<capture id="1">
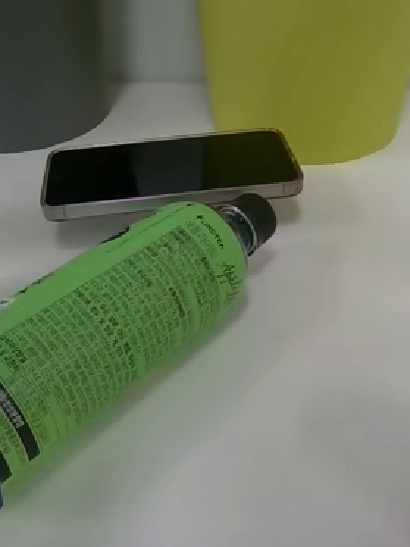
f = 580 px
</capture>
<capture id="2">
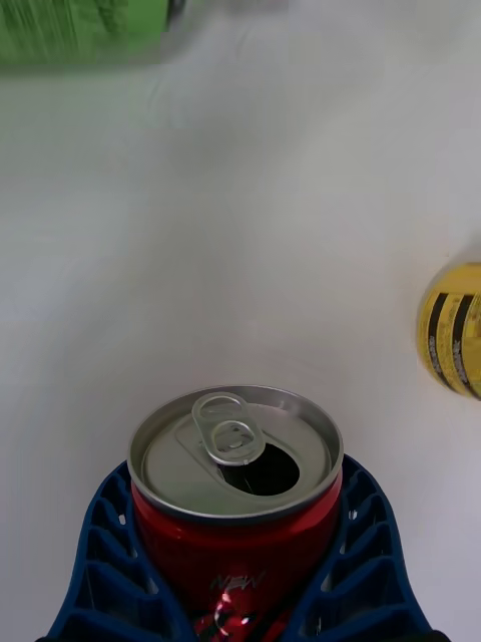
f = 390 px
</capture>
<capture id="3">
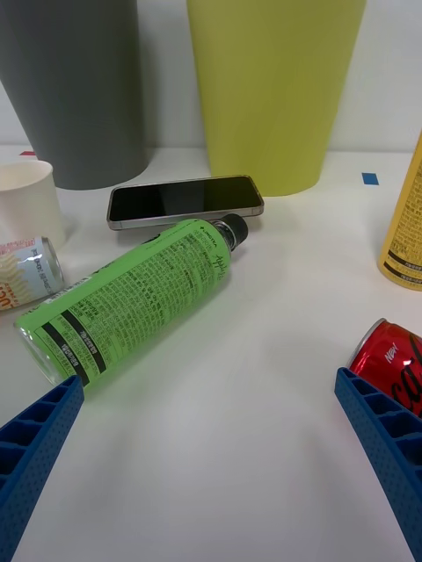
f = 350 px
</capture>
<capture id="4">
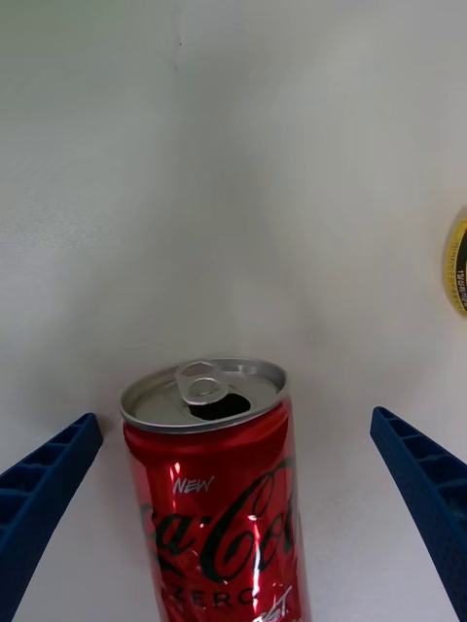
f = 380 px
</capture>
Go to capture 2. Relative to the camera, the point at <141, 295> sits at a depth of 14.4 centimetres.
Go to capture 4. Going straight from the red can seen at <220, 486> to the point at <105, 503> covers 7.1 centimetres.
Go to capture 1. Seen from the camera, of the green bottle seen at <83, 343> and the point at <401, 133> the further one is the point at <401, 133>.
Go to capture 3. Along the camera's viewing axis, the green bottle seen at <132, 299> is 22.9 centimetres out.
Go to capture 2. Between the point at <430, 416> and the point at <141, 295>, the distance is 14.7 centimetres.
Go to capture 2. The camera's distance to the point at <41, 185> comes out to 13.1 centimetres.
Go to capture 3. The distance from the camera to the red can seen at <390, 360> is 19.0 centimetres.
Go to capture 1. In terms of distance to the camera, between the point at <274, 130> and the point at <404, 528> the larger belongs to the point at <274, 130>.
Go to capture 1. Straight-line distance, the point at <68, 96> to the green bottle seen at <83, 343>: 32.9 centimetres.
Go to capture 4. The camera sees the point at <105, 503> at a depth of 14.3 centimetres.
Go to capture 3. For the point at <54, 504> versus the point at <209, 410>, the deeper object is the point at <209, 410>.
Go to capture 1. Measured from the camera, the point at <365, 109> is 43.1 centimetres away.
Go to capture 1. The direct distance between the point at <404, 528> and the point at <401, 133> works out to 36.1 centimetres.
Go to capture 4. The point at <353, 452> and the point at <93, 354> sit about 11.8 centimetres from each other.
